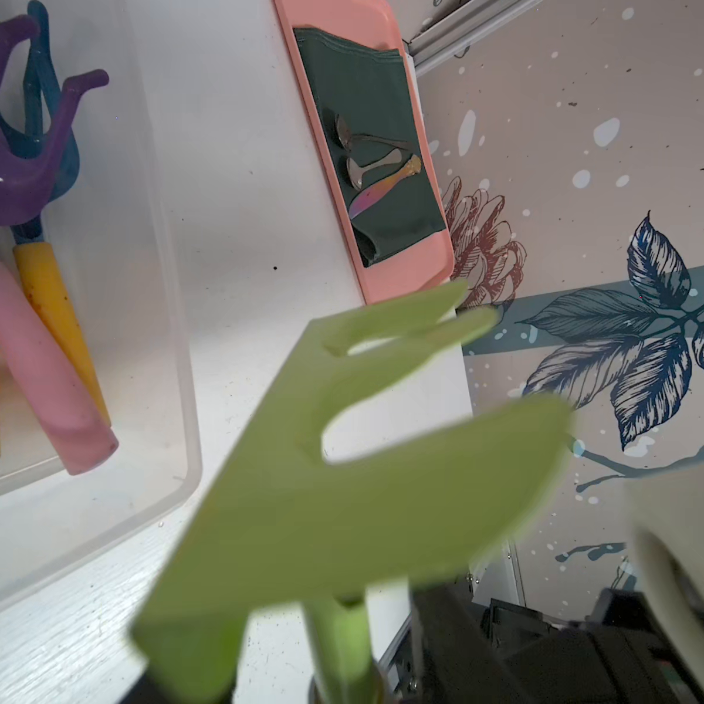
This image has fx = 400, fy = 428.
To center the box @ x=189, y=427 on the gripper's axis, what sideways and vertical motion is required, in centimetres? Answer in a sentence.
The gripper should go 9.9 cm to the left and 9.2 cm down.
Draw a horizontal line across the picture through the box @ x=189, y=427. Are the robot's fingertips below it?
Yes.
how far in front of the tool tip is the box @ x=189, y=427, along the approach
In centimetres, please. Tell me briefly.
16.9 cm or so.
